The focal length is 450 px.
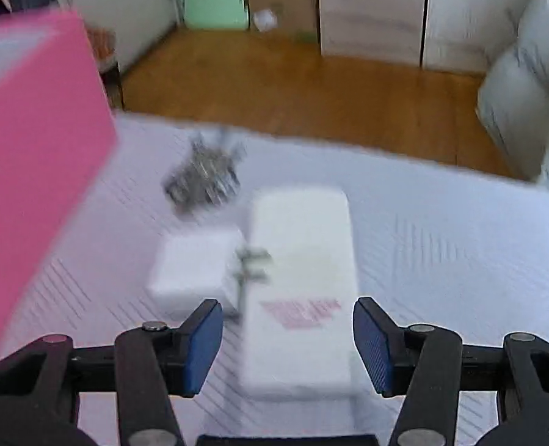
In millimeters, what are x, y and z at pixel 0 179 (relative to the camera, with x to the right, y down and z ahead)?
(-148, -22, 214)

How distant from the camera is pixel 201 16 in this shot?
7.427ft

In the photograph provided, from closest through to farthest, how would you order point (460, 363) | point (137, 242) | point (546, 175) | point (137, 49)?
point (460, 363) < point (137, 242) < point (546, 175) < point (137, 49)

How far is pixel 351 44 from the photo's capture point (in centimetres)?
185.1

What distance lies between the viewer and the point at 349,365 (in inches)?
7.25

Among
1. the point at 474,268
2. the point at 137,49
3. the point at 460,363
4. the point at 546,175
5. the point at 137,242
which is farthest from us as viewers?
the point at 137,49

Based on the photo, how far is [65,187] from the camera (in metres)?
0.276

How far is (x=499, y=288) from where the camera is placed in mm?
222

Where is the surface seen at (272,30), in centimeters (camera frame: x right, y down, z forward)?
(-1.6, -92.4, 205.5)

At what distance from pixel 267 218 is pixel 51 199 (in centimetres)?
13.8

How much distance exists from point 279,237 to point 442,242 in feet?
0.304

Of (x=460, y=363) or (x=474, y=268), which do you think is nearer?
(x=460, y=363)

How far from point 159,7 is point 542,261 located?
2321 millimetres

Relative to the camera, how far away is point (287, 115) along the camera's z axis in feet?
5.317

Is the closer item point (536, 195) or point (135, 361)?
point (135, 361)

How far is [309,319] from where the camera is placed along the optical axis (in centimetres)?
20.2

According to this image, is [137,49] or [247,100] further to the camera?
[137,49]

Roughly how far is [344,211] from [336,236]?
1.9 centimetres

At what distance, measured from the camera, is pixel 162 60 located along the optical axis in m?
2.035

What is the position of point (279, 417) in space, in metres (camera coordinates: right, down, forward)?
(0.002, 0.084, 0.185)

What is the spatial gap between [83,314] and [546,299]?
0.829 feet

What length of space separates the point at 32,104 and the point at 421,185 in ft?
0.797

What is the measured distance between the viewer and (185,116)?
5.502 ft
